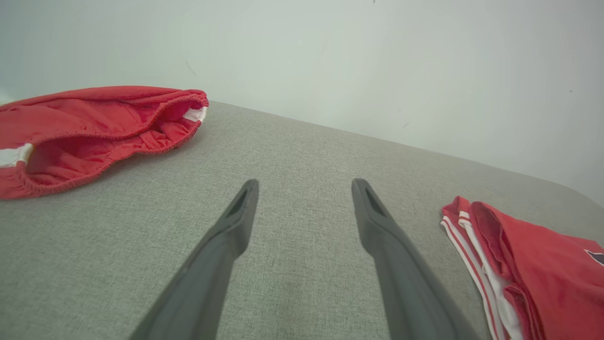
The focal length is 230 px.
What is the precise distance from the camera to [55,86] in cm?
59.5

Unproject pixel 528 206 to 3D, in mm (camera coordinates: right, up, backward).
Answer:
(360, -42, -347)

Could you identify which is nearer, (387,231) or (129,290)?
(387,231)

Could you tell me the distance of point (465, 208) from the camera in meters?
0.255

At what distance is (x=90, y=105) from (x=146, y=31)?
39.1 centimetres

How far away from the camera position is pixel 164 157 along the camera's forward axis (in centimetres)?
26.2

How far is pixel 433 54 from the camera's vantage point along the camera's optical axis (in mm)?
529

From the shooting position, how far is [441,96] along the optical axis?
1.903 ft

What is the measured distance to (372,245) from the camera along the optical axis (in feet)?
0.269

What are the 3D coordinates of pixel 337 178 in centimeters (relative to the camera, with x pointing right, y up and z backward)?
(4.6, 0.1, -29.4)

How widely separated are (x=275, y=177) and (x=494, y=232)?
243 millimetres

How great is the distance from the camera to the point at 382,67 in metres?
0.550

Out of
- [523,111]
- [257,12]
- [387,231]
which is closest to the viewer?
[387,231]

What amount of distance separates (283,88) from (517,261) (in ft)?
1.816

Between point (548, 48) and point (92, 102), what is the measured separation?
0.908 m

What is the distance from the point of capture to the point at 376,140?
0.456 metres

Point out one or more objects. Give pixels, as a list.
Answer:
- garment (542,265)

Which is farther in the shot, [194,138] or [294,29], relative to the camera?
[294,29]
